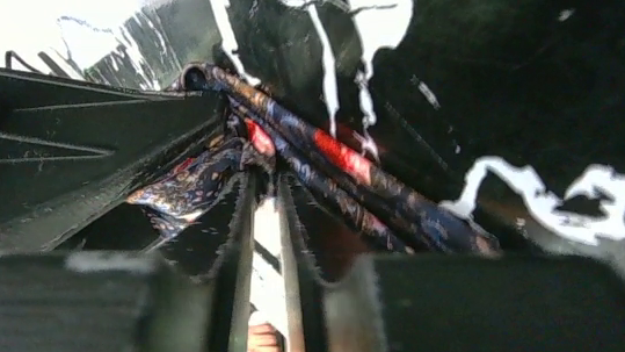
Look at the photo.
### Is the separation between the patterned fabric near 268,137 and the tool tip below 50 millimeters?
yes

